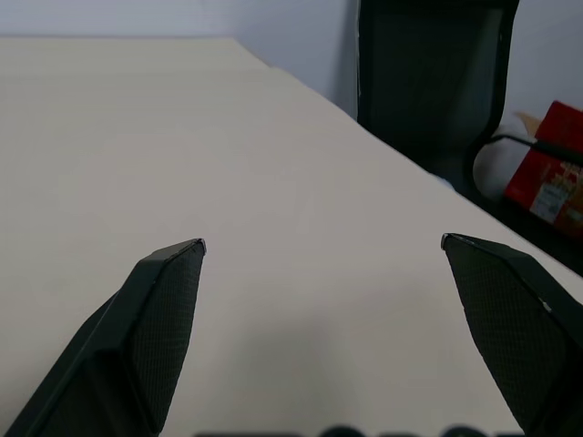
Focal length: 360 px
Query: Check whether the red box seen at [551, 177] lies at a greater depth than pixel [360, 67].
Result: Yes
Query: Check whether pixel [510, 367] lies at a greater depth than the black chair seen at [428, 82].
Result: No
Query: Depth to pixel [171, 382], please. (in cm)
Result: 7.7 cm
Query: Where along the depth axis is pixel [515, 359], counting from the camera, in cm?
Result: 7.3 cm
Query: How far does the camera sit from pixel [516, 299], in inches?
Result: 2.8 in
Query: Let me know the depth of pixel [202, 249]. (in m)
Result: 0.104 m
